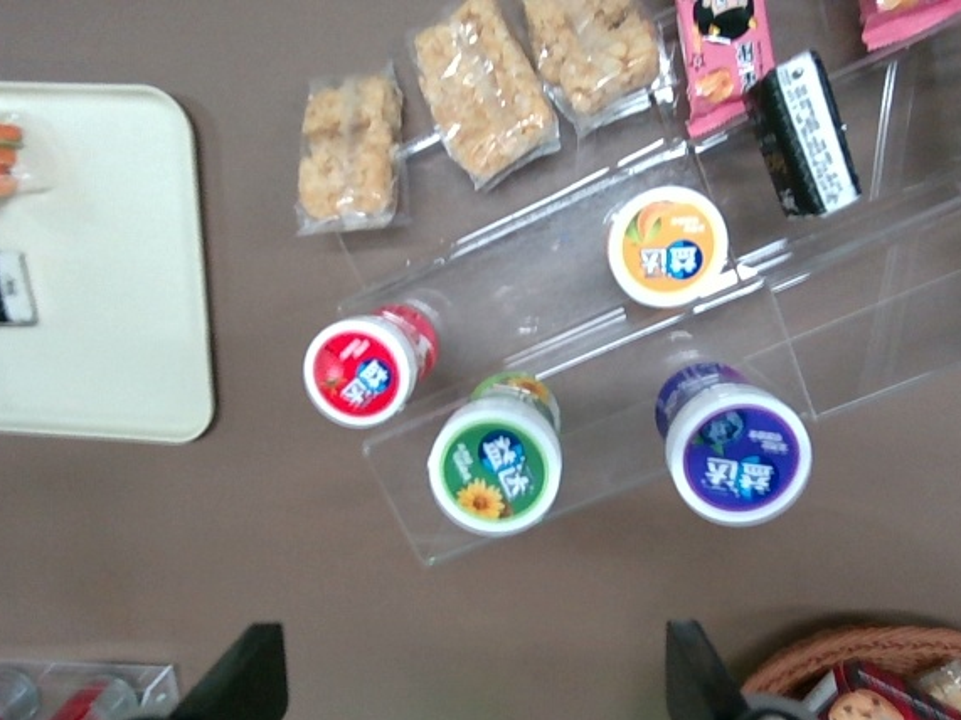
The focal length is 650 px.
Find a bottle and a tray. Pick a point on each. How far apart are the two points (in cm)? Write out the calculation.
Bottle: pixel (105, 702), depth: about 55.1 cm
Tray: pixel (113, 365), depth: about 51.3 cm
Difference across the image: about 28.9 cm
Depth difference = 55.1 - 51.3 = 3.8 cm
Distance = sqrt(difference across the image^2 + depth difference^2) = sqrt(28.9^2 + 3.8^2) = 29.1 cm
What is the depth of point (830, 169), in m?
0.305
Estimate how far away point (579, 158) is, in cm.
44.5
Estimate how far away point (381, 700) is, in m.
0.568
